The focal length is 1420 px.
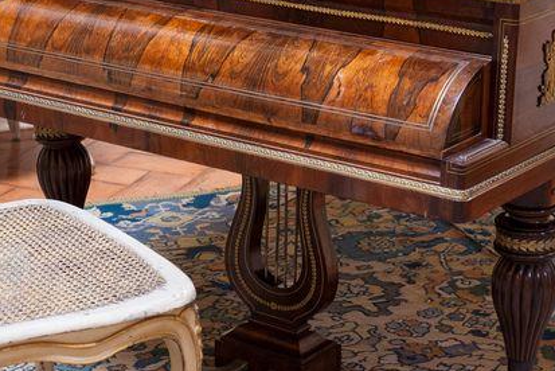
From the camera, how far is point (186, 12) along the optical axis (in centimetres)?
269

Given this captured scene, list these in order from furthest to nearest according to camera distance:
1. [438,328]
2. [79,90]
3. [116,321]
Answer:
[438,328] > [79,90] > [116,321]

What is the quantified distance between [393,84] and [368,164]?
0.14 meters

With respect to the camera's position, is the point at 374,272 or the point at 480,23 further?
the point at 374,272

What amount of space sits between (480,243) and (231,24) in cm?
162

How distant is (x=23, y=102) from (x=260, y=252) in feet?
2.11

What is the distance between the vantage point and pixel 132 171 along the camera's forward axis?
469 centimetres

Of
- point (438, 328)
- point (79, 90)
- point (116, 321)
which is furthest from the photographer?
point (438, 328)

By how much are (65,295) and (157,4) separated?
25.8 inches

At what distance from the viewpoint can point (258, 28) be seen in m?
2.59

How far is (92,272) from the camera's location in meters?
2.47

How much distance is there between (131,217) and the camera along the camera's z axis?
4236 millimetres

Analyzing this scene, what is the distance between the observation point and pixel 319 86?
2.45 meters

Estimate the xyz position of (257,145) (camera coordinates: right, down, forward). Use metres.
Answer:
(-0.04, -0.07, 2.50)

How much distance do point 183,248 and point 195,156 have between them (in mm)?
1417

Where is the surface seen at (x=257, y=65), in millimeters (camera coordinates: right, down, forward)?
(-36, -213, 2527)

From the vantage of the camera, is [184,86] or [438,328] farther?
[438,328]

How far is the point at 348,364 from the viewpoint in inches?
129

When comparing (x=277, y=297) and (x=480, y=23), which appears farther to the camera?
(x=277, y=297)

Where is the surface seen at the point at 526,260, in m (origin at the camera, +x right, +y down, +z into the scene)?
(0.47, 0.14, 2.70)

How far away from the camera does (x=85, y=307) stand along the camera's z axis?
234cm

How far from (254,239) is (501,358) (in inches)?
26.3

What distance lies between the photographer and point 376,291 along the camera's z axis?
3.69 meters
